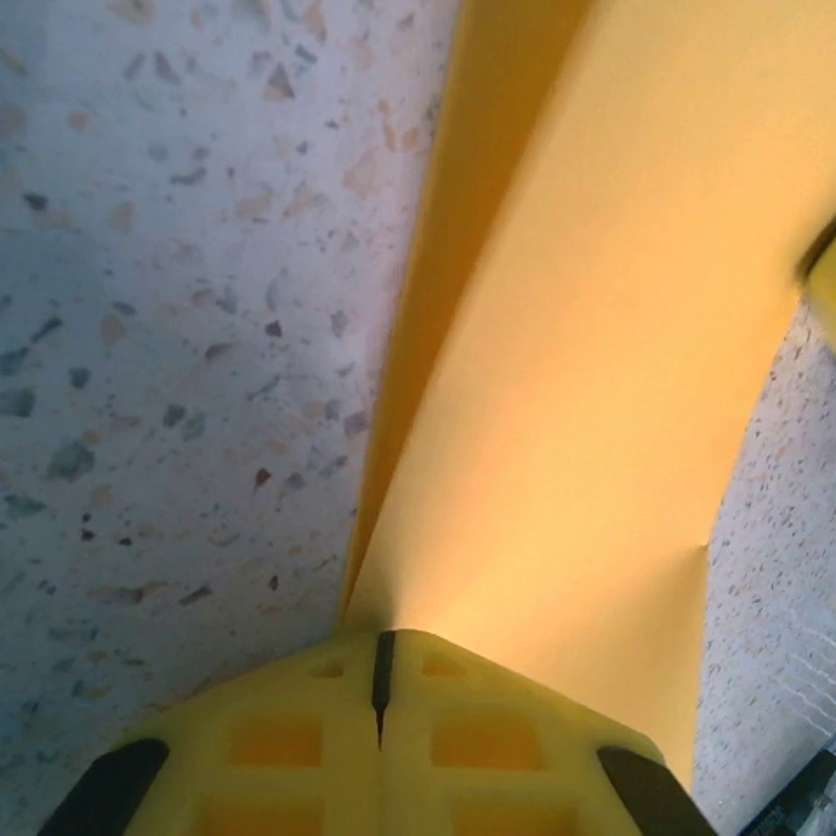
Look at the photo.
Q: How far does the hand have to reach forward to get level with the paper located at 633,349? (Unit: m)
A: around 0.023 meters
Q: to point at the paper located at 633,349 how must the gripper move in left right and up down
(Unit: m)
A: right by 0.035 meters, up by 0.038 meters
